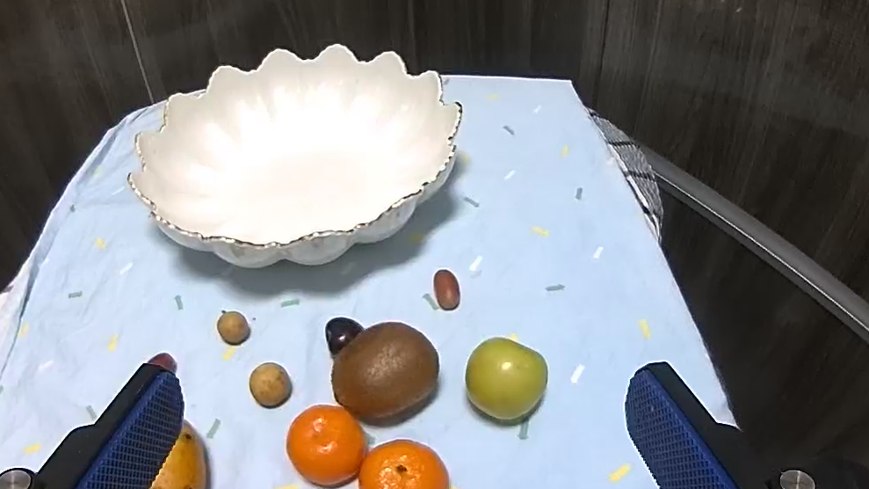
**Question:** If the white bowl at [295, 161] were pushed directly toward the centre of the photo, which way would it move in the image, left or right?
**Answer:** right

**Question:** Hit the white bowl at [295, 161] sideways toward the farthest side edge of the frame. Which way is that, right or left?
**Answer:** right

